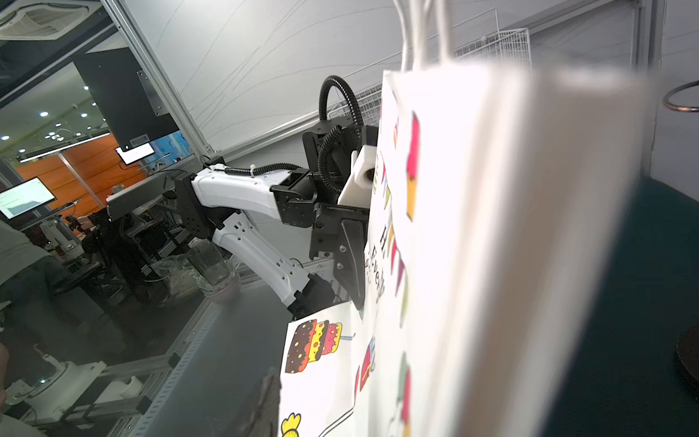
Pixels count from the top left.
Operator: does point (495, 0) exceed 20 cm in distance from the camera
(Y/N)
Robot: Y
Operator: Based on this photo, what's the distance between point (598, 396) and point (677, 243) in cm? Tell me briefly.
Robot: Just about 34.8 cm.
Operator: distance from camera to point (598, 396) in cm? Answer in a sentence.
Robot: I'd say 38.2 cm.
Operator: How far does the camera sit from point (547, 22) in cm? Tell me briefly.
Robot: Estimated at 58.2 cm.
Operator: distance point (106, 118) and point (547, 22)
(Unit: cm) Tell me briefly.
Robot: Approximately 105.0 cm.
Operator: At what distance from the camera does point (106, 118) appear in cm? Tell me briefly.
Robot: 74.2 cm from the camera.
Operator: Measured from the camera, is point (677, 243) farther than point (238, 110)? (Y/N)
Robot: N
